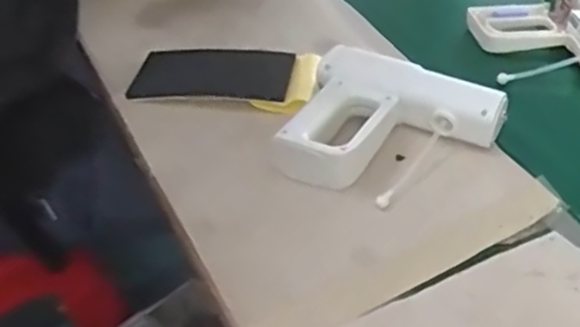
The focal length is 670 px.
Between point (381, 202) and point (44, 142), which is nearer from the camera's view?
point (381, 202)

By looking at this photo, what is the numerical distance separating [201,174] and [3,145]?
0.467 meters

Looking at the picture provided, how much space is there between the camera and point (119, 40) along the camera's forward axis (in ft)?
2.977

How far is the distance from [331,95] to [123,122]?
239 millimetres

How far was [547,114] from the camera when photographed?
828 mm

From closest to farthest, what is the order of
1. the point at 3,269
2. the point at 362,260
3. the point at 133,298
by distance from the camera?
the point at 362,260 < the point at 3,269 < the point at 133,298

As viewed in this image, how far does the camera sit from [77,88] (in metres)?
0.982

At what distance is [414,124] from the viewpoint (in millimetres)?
738

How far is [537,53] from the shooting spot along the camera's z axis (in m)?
0.886

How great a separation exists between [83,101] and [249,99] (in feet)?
1.094

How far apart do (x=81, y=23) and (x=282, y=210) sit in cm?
41.6

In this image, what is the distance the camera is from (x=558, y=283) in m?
0.589

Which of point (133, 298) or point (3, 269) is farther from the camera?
point (133, 298)

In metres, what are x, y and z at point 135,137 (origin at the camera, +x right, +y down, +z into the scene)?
(-0.162, -0.028, 0.795)

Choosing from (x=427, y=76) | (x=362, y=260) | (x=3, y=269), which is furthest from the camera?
(x=3, y=269)

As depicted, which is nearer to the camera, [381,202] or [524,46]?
[381,202]

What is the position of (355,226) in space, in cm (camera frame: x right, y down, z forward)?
(6.6, 6.2, 66.7)

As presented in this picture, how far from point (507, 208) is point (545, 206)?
0.039 meters

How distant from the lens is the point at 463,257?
0.627 m

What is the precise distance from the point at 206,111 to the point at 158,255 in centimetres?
42.5

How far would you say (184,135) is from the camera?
0.773 m

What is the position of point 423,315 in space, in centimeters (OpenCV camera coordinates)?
(11.9, 13.5, 58.8)

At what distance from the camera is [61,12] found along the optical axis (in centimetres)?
92.5
